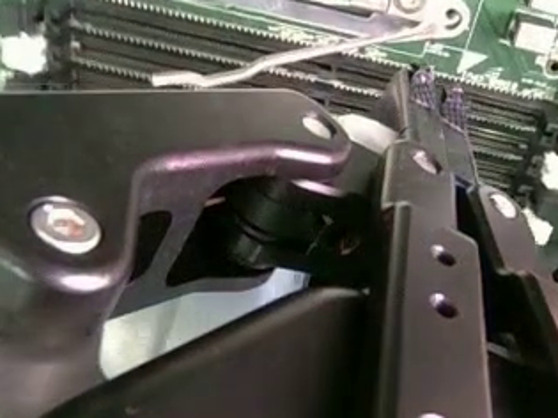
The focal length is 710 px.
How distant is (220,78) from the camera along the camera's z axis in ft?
0.666

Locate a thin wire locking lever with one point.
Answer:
(279, 62)

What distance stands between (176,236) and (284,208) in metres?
0.020

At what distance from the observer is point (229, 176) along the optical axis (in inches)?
4.19

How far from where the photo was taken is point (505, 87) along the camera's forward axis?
7.74 inches

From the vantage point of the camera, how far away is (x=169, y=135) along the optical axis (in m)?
0.101

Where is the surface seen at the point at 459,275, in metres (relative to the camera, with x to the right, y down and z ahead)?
(0.026, 0.009, 0.098)

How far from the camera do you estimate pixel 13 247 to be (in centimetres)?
7.3

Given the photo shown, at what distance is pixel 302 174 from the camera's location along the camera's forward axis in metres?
0.116

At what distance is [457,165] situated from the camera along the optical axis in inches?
5.55

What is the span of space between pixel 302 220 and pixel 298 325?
0.115ft

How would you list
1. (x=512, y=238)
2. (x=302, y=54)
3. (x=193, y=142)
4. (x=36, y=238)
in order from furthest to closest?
(x=302, y=54), (x=512, y=238), (x=193, y=142), (x=36, y=238)

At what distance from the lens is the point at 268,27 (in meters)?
0.195

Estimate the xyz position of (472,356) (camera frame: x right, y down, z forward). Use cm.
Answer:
(2.3, 1.8, 8.2)

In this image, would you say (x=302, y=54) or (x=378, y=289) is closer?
(x=378, y=289)

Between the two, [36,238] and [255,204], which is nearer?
[36,238]

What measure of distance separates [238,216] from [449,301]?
41 mm

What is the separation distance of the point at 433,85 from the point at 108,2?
90 millimetres
